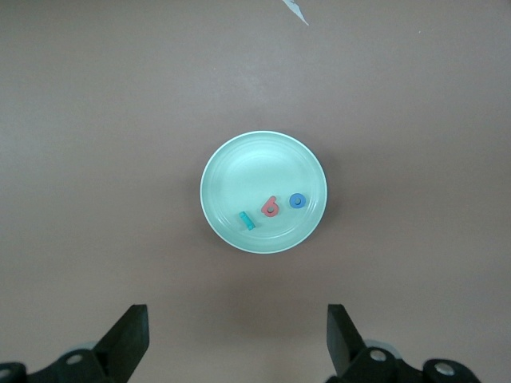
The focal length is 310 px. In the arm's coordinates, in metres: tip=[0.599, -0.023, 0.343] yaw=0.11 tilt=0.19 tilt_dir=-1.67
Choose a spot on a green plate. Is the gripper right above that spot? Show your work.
Green plate: at (258, 167)
Spot straight below the gripper: (259, 175)
Error right in the picture ≈ -0.003 m
Error up in the picture ≈ 0.013 m
Picture right, in the arm's axes = (cos(yaw), sin(yaw)) = (cos(0.11), sin(0.11)) = (0.994, 0.110)
Picture up, in the arm's axes = (-sin(yaw), cos(yaw)) = (-0.110, 0.994)
Move = error right · picture right + error up · picture up = -0.003 · (0.994, 0.110) + 0.013 · (-0.110, 0.994) = (-0.004, 0.013) m
New position = tip + move = (0.599, -0.023) + (-0.004, 0.013) = (0.595, -0.010) m
Distance to move = √((-0.004)² + 0.013²) = 0.014 m
Lined up (within 0.02 m)? 0.014 < 0.02, so yes
